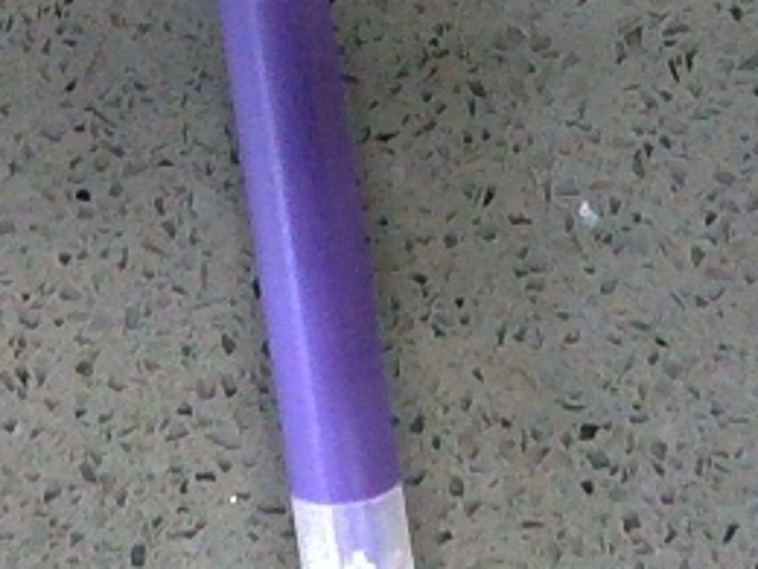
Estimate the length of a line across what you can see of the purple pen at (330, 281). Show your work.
Actual size ~ 1.5 cm
Edge pixels: (263, 291), (373, 275)
Size in pixels = sqrt((373 - 263)**2 + (291 - 275)**2) = 111 px
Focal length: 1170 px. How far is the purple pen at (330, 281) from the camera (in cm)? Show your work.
Depth = focal length * actual size / size in pixels = 1170 * 1.5 / 111 = 15.8 cm
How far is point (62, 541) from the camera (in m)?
0.163
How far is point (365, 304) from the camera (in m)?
0.158
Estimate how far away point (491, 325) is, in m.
0.165
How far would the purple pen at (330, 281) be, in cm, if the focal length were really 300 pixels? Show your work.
Depth = focal length * actual size / size in pixels = 300 * 1.5 / 111 = 4.1 cm
